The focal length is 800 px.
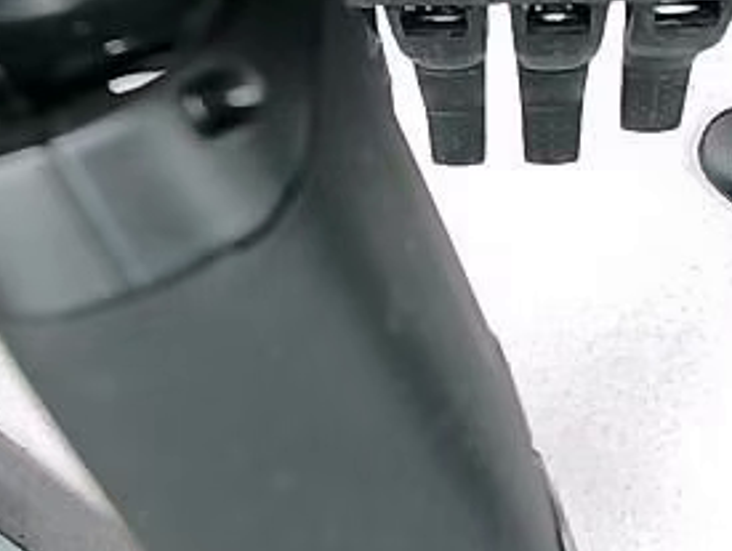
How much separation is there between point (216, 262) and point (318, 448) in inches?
0.71

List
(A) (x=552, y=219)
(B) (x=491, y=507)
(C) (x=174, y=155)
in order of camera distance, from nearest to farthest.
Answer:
(C) (x=174, y=155) → (B) (x=491, y=507) → (A) (x=552, y=219)

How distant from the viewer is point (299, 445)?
0.203 feet

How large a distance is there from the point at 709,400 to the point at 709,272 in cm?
8.9

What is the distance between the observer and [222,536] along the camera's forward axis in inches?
2.61

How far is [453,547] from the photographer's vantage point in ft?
0.228

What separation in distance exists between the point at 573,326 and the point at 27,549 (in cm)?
41.3

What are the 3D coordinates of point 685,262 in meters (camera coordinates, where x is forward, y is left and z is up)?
(0.530, -0.220, 0.011)

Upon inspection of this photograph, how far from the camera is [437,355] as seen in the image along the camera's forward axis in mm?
64

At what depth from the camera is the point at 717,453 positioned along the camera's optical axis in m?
0.536

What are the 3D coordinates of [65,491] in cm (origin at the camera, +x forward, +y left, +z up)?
(62.7, 21.8, -15.5)

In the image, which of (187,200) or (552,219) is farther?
(552,219)

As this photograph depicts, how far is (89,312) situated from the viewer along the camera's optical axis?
2.15 inches

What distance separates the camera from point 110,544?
24.17 inches

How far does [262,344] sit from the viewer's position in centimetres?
5.7

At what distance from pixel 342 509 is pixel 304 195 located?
27mm

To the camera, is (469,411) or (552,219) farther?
(552,219)

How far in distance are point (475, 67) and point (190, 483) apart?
10.1cm

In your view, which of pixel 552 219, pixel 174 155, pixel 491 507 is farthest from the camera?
pixel 552 219

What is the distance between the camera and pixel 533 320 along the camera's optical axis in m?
0.566

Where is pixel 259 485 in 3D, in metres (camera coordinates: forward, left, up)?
(0.064, 0.008, -0.016)
